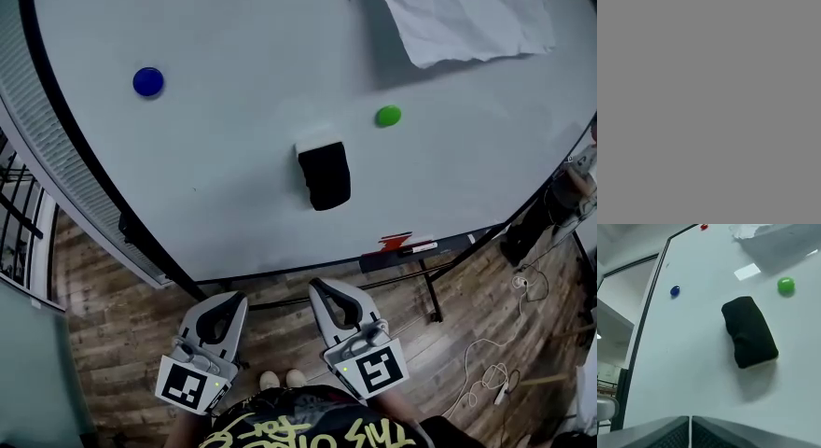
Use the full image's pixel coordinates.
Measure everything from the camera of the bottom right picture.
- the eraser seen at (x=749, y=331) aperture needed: 0.053 meters
